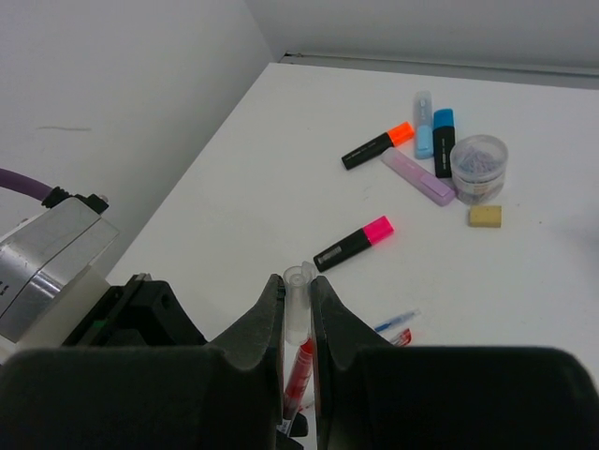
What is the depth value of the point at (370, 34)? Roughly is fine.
Around 26 in.
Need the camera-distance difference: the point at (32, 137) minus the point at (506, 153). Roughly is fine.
Around 7 in.
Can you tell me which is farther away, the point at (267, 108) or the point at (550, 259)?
The point at (267, 108).
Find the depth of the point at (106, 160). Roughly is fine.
Around 26 in.
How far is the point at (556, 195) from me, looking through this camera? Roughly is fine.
Around 16 in.
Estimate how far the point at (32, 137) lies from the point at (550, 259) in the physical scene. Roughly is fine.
Around 28 in.
